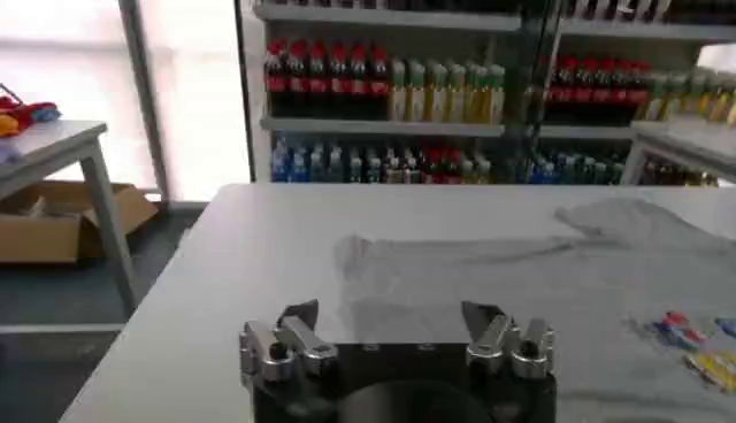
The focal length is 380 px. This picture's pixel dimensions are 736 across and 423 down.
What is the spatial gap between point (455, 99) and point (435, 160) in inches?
9.08

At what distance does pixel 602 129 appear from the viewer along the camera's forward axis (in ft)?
4.614

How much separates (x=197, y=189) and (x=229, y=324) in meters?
1.932

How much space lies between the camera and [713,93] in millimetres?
1432

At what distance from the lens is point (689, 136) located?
112.8cm

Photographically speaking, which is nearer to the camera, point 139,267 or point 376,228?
point 376,228

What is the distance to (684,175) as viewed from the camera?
156.3 cm

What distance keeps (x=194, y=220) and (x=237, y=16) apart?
1272 mm

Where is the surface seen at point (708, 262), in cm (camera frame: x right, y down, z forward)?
(43.0, 5.8, 47.6)

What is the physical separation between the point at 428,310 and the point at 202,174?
1946mm

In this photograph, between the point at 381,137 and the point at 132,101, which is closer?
the point at 381,137

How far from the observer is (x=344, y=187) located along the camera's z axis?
0.641 meters

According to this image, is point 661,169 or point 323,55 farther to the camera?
point 661,169

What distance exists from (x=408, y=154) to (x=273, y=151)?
1.739ft

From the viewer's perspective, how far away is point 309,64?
1.287m

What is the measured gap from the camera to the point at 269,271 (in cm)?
42.1

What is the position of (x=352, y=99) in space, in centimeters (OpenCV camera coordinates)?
(-5.9, -41.7, 135.2)

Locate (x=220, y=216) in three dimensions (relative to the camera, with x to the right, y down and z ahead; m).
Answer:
(-0.208, 0.000, 0.530)

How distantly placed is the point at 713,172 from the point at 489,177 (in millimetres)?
670

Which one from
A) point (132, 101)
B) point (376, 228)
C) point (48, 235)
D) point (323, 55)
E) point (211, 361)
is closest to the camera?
point (211, 361)

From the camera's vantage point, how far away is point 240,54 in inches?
45.31

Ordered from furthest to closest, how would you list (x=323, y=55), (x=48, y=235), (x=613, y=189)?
(x=48, y=235), (x=323, y=55), (x=613, y=189)

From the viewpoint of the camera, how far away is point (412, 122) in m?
1.381
